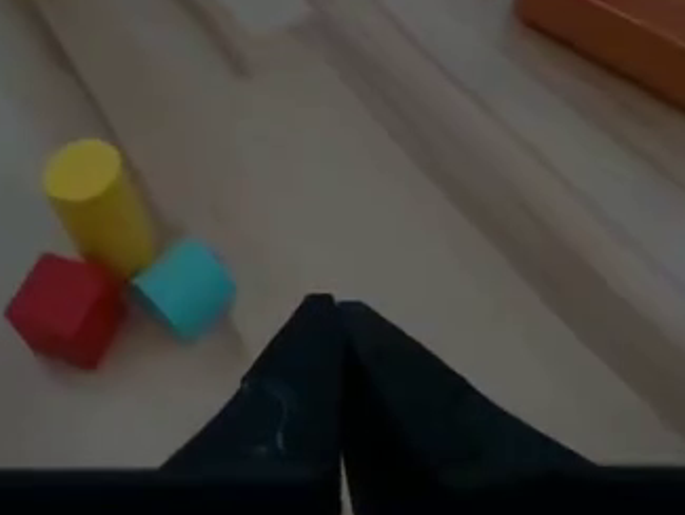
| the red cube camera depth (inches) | 10 |
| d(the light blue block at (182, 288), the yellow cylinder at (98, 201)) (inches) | 2 |
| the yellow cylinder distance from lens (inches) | 10 |
